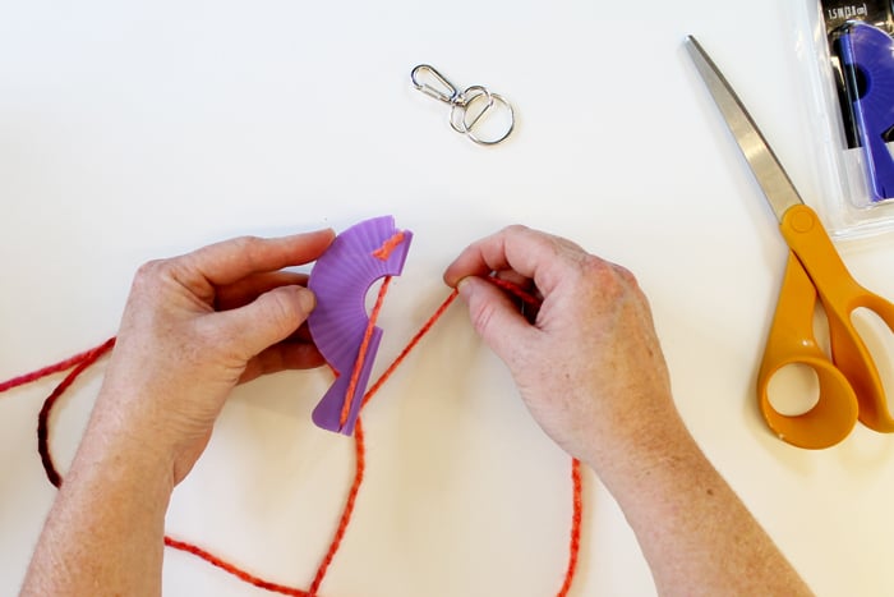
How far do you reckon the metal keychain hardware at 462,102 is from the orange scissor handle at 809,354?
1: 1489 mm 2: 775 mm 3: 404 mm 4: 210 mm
4
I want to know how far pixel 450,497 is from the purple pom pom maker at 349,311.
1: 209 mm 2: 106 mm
2
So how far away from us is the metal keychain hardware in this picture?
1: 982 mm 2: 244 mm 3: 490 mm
3
